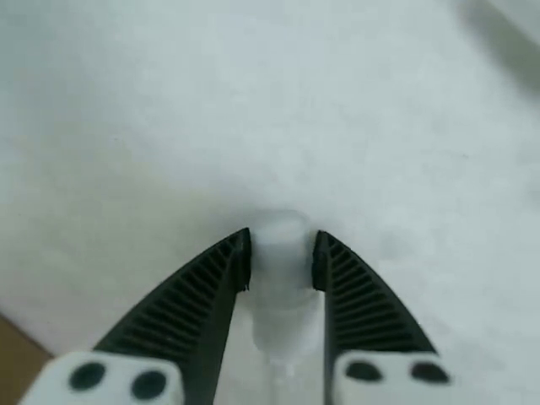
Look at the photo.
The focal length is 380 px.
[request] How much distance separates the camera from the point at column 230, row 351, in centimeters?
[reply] It's 15.2 cm away.
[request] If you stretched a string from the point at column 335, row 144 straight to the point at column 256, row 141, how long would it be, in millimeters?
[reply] That's roughly 24 mm.
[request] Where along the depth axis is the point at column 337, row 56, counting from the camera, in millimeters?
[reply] Maybe 105 mm.
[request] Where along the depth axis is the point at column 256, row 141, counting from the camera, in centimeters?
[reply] I'd estimate 11.6 cm.
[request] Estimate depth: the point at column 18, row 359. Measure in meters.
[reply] The camera is 0.147 m from the point at column 18, row 359.
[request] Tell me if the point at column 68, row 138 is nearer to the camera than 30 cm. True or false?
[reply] True.
